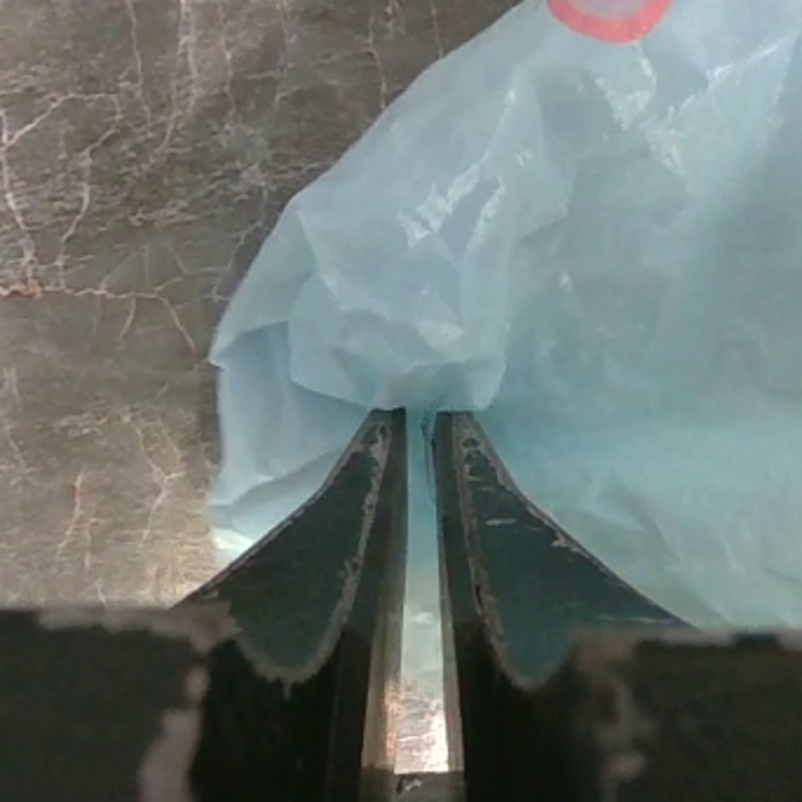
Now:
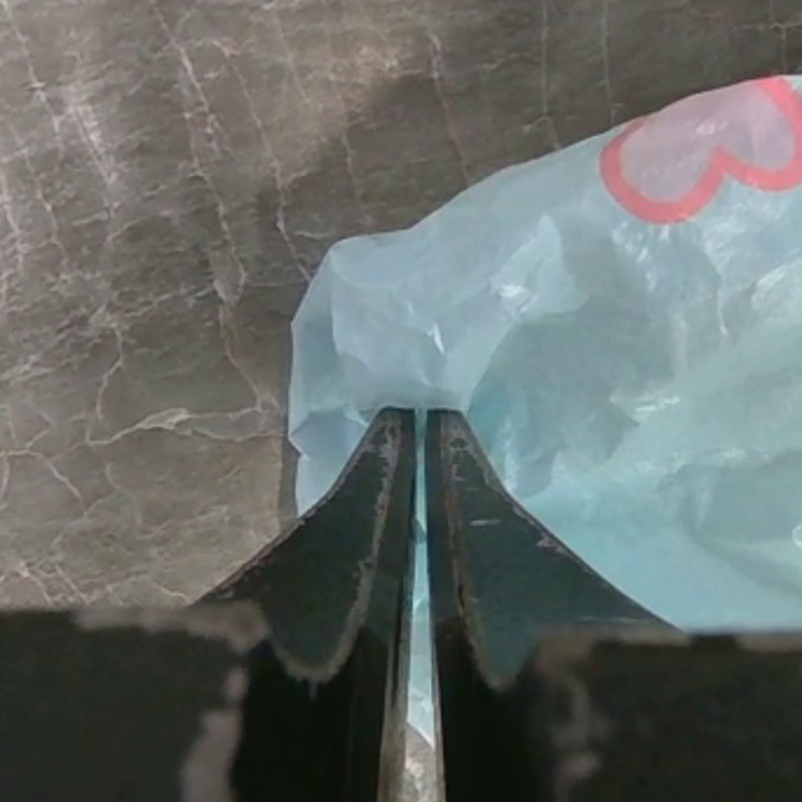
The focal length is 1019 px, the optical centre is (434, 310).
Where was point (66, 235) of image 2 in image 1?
[238, 87]
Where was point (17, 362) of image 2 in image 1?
[166, 204]
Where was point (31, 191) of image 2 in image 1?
[216, 37]
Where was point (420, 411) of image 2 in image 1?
moved
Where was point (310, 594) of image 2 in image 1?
on the gripper
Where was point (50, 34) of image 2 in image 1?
out of view
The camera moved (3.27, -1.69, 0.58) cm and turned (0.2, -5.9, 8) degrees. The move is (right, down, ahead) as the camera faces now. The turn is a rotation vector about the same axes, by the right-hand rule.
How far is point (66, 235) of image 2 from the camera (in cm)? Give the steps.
In image 1: (238, 87)
Lens distortion: small
With the camera's turn undone = (238, 87) rotated by (-0.2, 5.9, -8) degrees = (317, 116)
Shift in x = 317 - 66 = 251 px
Pixels from centre = 317 - 434 = -117 px
Depth = (focal length * move right - pixels from centre * move ahead) / shift = (1019 * 3.27 - (-117) * 0.58) / 251 = (3332.13 - (-67.86)) / 251 = 3399.99 / 251 = 13.5 cm
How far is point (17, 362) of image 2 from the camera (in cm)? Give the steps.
In image 1: (166, 204)
Lens distortion: small
With the camera's turn undone = (166, 204) rotated by (-0.2, 5.9, -8) degrees = (264, 240)
Shift in x = 264 - 17 = 247 px
Pixels from centre = 264 - 434 = -170 px
Depth = (focal length * move right - pixels from centre * move ahead) / shift = (1019 * 3.27 - (-170) * 0.58) / 247 = (3332.13 - (-98.6)) / 247 = 3430.73 / 247 = 13.9 cm
